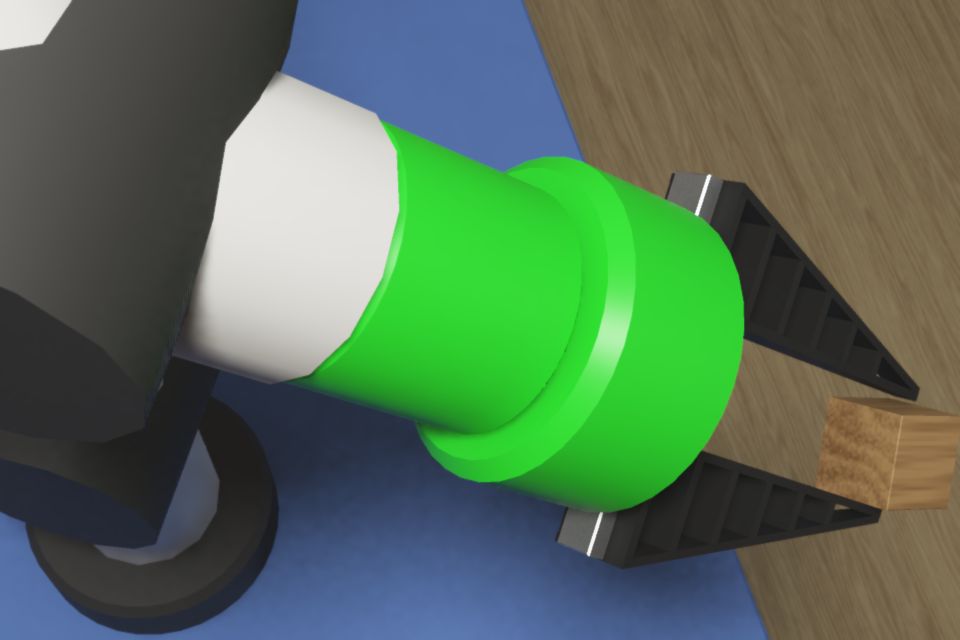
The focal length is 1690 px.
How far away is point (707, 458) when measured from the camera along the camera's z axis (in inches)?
17.69

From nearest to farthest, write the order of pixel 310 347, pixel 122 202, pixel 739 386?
pixel 122 202, pixel 310 347, pixel 739 386

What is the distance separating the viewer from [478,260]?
370 millimetres

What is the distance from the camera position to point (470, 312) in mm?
370

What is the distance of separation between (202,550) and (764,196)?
104.9cm

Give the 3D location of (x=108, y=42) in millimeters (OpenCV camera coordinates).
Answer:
(-67, -50, 304)

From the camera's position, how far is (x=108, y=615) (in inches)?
29.27

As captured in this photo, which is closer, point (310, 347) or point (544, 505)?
point (310, 347)

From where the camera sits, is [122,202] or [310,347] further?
[310,347]

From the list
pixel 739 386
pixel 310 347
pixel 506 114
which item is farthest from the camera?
pixel 739 386

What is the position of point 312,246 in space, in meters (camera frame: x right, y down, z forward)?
(-0.034, -0.015, 0.342)

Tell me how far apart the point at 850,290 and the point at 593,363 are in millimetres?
1303

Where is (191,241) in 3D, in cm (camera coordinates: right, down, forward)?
(-5.5, -1.5, 32.1)

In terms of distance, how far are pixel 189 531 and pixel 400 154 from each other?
1.344ft

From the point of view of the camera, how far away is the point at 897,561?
152.5 cm

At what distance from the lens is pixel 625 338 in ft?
1.263

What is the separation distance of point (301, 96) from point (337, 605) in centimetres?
45.9

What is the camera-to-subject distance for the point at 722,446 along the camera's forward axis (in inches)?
61.98

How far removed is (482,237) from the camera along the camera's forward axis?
372 mm

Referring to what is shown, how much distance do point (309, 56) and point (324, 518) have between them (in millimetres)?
262

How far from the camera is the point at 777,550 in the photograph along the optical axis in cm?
153.0

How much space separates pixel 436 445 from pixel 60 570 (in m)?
0.380
